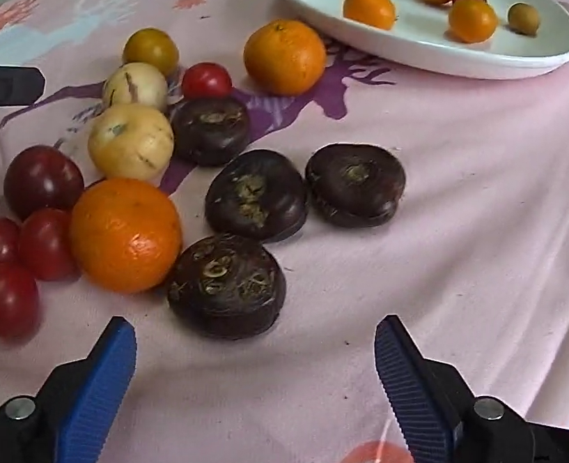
How far does the camera sit from the large round orange at (126,233)? Give it in mm.
=> 145 millimetres
Between the pink deer-print tablecloth at (499,226) and the point at (63,52), which is nearer the lens?
=> The pink deer-print tablecloth at (499,226)
Is the point at (60,459) nearer the camera than the point at (462,312), or is it the reverse?
=> The point at (60,459)
